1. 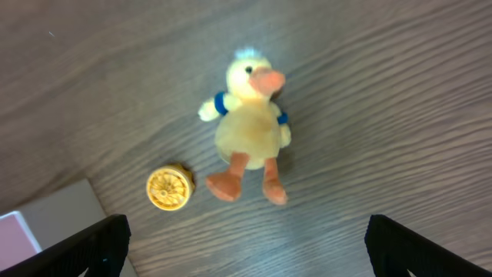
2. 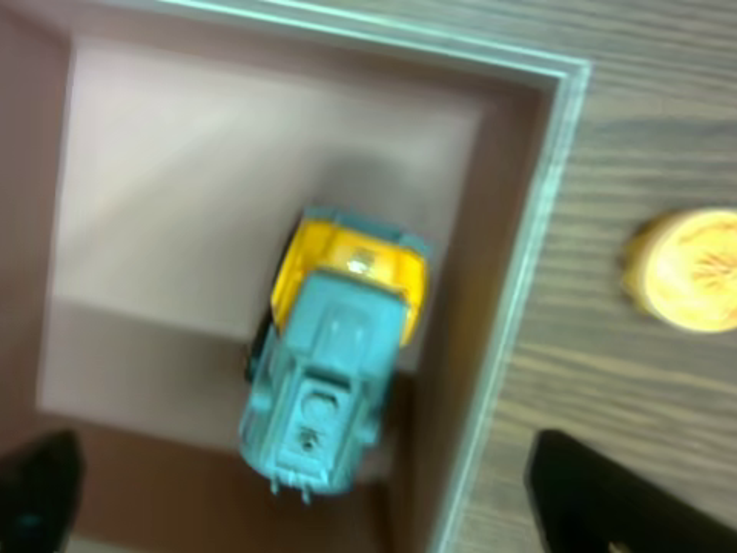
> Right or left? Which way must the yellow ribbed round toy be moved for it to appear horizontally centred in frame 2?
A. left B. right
A
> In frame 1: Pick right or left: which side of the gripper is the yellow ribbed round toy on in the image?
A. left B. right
A
